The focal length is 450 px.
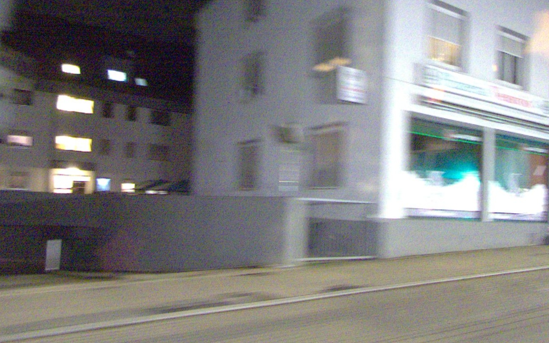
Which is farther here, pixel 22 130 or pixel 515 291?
pixel 22 130

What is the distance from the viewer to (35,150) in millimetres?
30432

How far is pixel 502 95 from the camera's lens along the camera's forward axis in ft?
43.6

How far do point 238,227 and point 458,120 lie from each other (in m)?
6.54

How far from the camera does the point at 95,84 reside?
32528 mm

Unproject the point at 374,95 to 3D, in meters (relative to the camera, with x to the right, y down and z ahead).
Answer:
(2.43, -1.78, 11.18)

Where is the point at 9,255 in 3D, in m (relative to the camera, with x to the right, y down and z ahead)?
(-16.10, 4.90, 26.17)

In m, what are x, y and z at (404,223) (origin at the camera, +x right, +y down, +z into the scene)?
(3.19, 1.23, 11.13)

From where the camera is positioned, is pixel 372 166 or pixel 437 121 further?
pixel 437 121

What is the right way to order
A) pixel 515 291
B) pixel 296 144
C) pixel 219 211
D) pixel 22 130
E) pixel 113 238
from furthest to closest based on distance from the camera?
1. pixel 22 130
2. pixel 113 238
3. pixel 296 144
4. pixel 219 211
5. pixel 515 291

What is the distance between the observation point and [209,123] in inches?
755

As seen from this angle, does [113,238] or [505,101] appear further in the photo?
[113,238]

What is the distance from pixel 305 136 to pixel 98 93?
80.6 ft

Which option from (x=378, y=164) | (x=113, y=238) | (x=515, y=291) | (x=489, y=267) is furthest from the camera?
(x=113, y=238)

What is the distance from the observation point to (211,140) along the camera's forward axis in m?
18.8

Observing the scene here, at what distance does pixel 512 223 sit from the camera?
1373 centimetres

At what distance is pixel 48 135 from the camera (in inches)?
1218

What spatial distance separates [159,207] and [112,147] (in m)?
19.9

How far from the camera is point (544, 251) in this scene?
1219 cm

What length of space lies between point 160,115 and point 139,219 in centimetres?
1987

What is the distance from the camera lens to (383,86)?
10.9 m

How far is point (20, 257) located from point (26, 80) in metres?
12.0

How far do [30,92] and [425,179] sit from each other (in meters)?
28.5
